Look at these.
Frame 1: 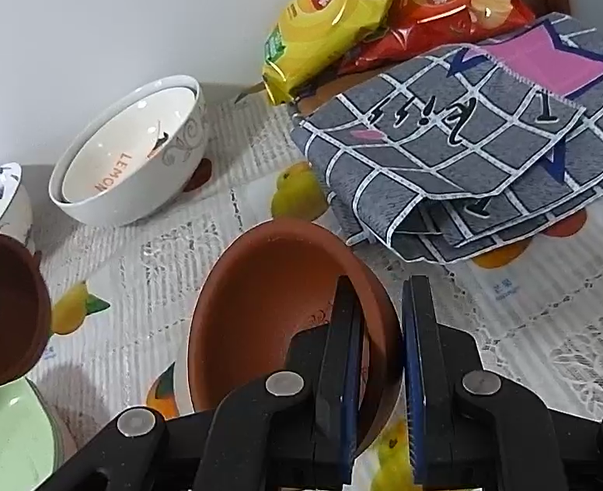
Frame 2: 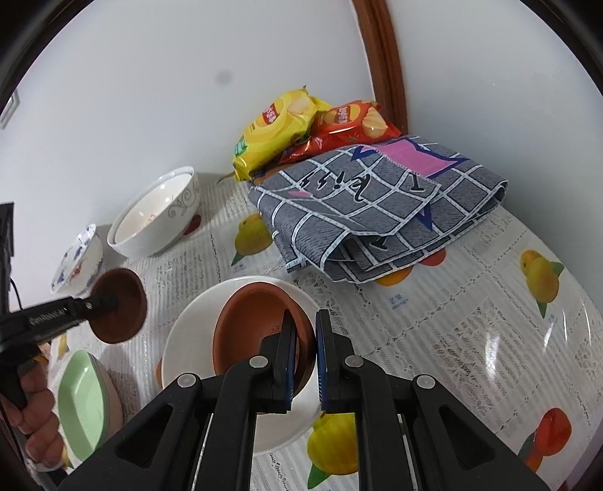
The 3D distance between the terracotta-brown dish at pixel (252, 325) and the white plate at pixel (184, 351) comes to 0.072 meters.
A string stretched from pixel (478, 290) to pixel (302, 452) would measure 0.196 meters.
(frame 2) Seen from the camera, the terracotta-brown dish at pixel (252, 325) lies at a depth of 0.123 meters.
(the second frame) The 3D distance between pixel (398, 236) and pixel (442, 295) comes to 0.068 meters.
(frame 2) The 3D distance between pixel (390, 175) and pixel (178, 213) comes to 0.279 meters.
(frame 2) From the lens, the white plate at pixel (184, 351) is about 0.146 meters away.
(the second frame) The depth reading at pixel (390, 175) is 0.247 meters.
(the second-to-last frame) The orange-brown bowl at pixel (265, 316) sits 0.132 meters from the camera.
